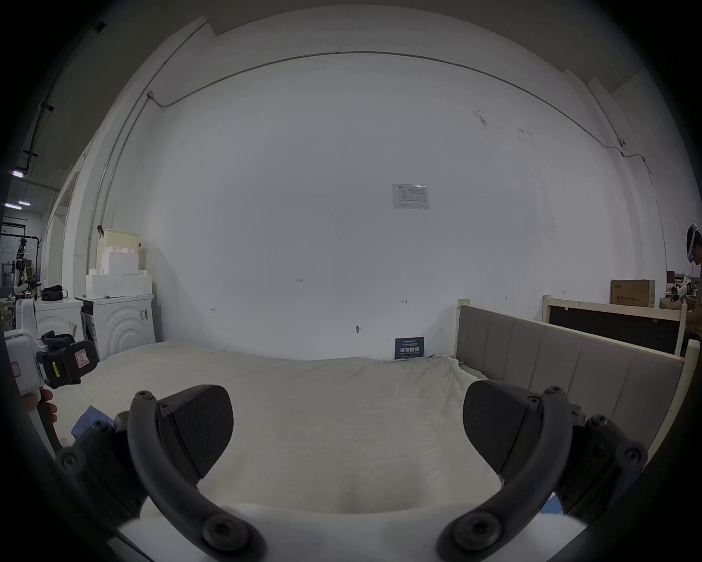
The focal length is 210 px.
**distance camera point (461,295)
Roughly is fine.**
45 inches

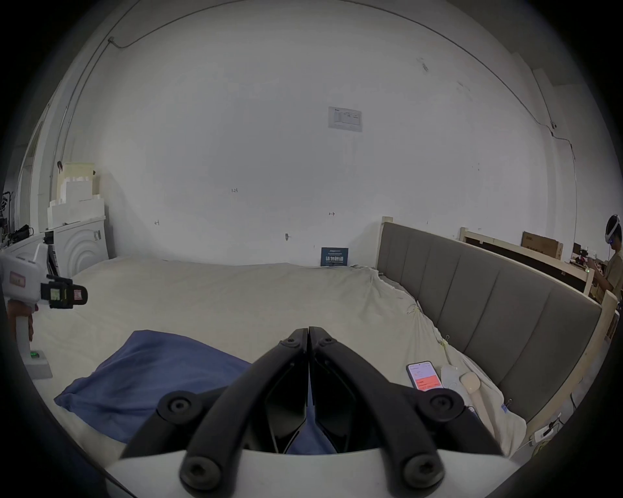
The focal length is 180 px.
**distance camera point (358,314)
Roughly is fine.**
24 inches

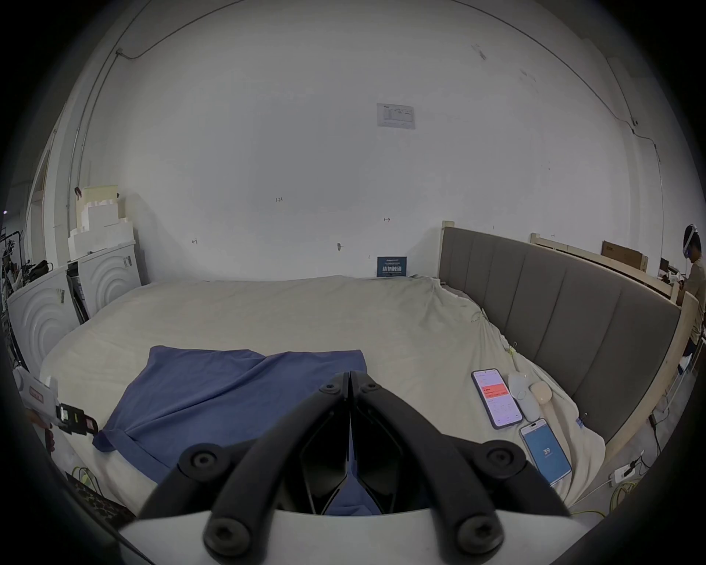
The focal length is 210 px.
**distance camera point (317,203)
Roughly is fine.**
43 inches

